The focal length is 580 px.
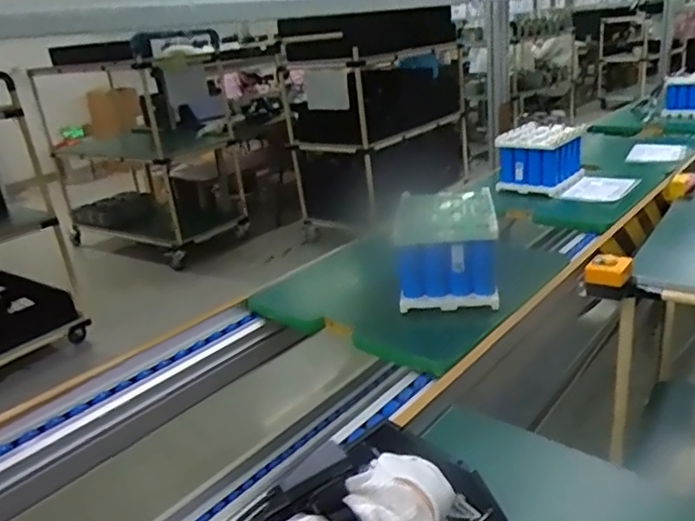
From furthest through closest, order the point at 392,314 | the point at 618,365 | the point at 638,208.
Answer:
the point at 638,208 > the point at 618,365 > the point at 392,314

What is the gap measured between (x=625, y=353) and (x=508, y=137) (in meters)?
0.650

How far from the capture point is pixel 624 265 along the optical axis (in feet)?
3.631

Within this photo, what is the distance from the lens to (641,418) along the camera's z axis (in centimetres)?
163.0

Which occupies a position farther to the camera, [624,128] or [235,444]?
[624,128]

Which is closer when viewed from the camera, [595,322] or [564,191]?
[595,322]

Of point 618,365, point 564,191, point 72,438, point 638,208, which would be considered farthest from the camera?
point 564,191

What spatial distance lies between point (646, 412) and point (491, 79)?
3.557 ft

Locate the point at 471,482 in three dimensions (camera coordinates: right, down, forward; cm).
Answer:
(13.6, 24.2, 62.8)

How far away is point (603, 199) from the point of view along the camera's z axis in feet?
4.937

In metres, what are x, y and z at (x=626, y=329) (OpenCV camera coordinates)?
(0.603, 0.150, 1.226)

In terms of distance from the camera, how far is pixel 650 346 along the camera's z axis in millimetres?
1702

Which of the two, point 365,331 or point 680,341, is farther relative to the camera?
point 680,341

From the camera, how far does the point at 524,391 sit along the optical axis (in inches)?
55.88

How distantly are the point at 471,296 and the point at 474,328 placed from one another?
0.060m

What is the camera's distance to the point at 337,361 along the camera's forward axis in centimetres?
146.7

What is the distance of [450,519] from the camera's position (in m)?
0.606

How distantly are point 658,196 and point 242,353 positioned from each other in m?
1.142

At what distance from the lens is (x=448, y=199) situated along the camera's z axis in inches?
44.72

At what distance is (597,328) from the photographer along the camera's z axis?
4.544 feet

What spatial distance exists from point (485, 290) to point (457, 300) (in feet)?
0.174

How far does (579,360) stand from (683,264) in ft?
1.351

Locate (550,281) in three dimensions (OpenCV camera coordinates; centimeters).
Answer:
(39.4, 4.2, 110.6)
